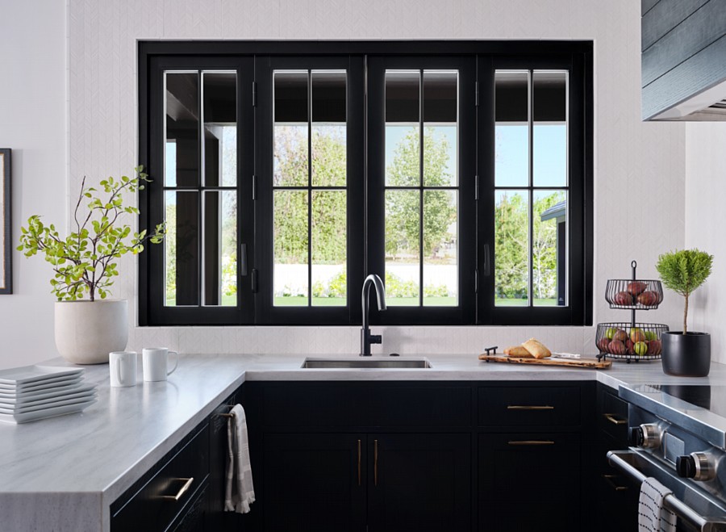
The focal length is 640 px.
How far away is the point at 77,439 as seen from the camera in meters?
1.44

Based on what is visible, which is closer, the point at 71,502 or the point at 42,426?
the point at 71,502

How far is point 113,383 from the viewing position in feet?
6.86

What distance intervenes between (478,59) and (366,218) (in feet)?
3.22

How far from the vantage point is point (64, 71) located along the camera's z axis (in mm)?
3182

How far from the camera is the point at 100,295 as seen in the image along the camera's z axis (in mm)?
2924

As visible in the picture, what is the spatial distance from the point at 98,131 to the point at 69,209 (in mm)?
410

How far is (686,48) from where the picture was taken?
189 centimetres

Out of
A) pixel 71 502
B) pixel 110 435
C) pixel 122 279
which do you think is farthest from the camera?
pixel 122 279

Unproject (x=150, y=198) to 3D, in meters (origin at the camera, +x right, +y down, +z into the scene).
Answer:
(-1.07, -0.34, 3.20)

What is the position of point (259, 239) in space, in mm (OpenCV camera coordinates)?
(-522, -134, 3215)

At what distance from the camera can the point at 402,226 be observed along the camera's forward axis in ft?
10.6

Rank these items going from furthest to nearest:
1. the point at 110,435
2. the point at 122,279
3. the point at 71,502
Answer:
the point at 122,279 → the point at 110,435 → the point at 71,502

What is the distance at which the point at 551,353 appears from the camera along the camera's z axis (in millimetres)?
2916

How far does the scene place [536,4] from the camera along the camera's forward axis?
10.4 ft

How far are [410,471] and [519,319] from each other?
101 centimetres

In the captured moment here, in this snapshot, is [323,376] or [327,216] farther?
[327,216]

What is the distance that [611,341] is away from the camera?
9.35 feet

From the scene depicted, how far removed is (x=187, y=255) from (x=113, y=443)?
1906 millimetres

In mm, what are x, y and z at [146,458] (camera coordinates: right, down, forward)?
(-450, 399, 1326)

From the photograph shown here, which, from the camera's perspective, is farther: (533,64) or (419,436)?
(533,64)

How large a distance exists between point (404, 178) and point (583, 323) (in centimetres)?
116

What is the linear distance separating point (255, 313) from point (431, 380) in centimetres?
104
